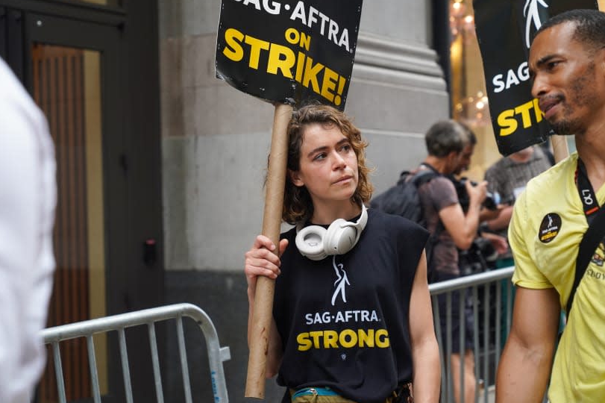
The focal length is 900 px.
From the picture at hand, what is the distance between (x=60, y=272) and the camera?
6.15 meters

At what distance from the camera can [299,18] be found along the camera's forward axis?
3494 millimetres

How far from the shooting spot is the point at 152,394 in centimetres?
664

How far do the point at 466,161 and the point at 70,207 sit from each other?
2.89 m

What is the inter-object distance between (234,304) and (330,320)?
3395mm

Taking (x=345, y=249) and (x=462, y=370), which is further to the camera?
(x=462, y=370)

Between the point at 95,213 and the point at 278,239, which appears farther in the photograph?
the point at 95,213

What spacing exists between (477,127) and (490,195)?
1994 millimetres

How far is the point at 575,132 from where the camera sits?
3.00 metres

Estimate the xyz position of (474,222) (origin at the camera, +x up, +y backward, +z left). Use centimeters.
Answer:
(-14, -634, -120)

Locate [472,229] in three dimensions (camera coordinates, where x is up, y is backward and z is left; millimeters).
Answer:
(-195, -6284, -1184)

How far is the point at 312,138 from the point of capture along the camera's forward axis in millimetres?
3293

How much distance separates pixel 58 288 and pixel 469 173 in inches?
183

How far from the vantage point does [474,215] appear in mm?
6413

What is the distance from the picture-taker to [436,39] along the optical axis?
27.6 ft

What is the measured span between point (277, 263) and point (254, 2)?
1000 mm

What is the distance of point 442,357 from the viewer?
17.5 feet

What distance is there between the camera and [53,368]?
5.94 meters

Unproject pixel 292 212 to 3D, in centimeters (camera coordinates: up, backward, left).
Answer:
(-4, -340, 4)

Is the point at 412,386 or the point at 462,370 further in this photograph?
the point at 462,370

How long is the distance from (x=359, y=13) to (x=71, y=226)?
316 centimetres
